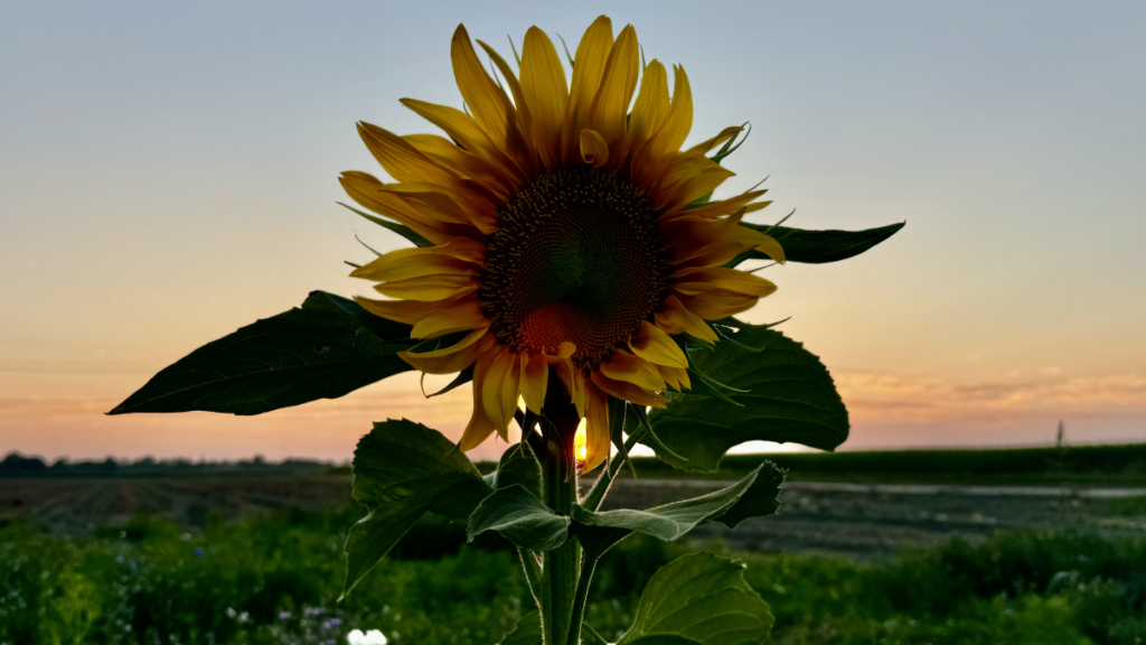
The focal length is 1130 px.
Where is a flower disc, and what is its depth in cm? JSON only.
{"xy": [575, 267], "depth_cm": 58.6}
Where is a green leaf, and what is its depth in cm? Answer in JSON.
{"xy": [281, 363], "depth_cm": 57.5}
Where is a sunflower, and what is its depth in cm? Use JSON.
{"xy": [561, 230], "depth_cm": 58.5}
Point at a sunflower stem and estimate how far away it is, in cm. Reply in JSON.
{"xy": [560, 503], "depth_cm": 58.7}
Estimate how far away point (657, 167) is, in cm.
56.9
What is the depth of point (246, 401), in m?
0.579
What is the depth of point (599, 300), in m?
0.585
